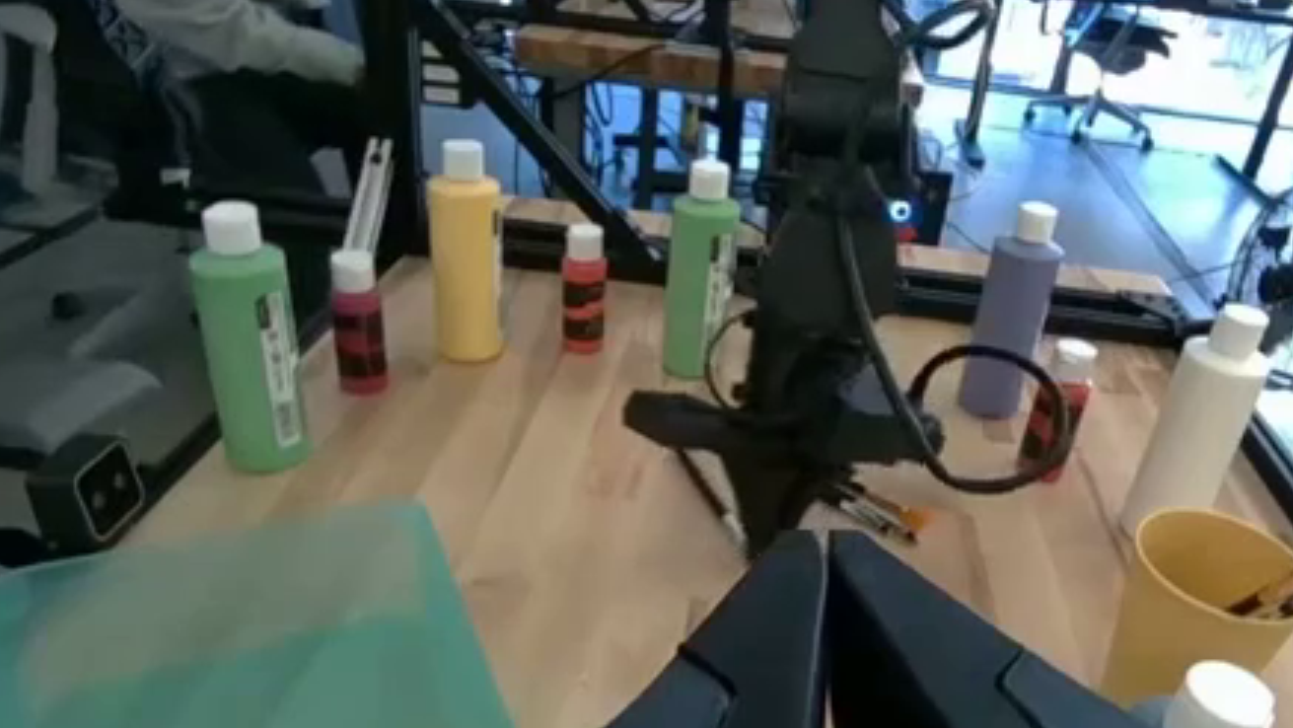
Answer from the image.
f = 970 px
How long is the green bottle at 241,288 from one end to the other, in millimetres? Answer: Maybe 163mm.
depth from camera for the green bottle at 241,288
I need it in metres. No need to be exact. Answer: Around 0.54m.
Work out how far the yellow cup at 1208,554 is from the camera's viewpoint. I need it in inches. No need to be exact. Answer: It's about 19in away.
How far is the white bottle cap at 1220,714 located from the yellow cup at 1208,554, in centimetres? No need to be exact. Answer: Estimated: 13cm.
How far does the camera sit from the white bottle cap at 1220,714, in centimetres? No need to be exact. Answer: It's roughly 37cm from the lens.
